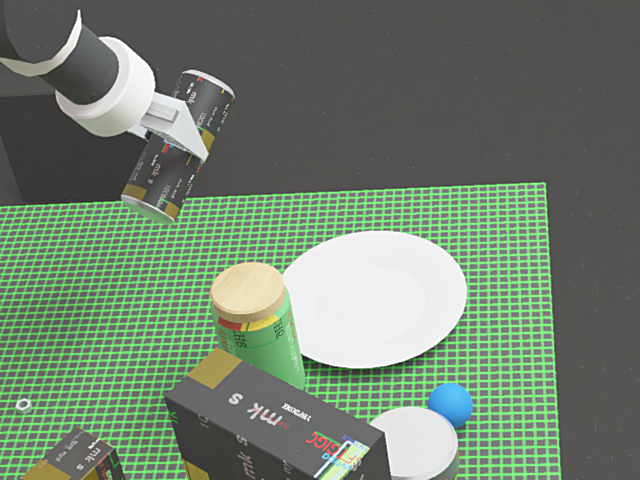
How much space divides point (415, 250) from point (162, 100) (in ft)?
1.163

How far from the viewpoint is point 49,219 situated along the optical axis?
1596mm

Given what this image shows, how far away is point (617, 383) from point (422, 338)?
125.9 cm

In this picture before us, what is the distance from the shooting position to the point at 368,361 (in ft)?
4.462

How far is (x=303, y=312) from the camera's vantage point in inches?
56.17

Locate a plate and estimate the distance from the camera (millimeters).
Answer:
(373,298), 1436 millimeters

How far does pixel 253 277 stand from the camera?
129.2 cm

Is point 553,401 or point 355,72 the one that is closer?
point 553,401

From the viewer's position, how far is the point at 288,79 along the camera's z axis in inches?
132.00

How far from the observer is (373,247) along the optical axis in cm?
148.0

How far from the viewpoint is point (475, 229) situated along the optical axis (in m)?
1.498

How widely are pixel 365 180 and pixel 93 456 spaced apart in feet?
6.563

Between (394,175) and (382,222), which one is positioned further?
(394,175)

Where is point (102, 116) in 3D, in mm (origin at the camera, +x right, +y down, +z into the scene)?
(-176, -100, 1193)

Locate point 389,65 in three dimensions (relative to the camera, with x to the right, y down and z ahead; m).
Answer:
(0.158, -0.396, 3.344)

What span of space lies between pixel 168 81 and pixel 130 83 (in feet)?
7.341

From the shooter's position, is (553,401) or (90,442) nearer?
(90,442)

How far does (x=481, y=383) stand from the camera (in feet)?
4.401
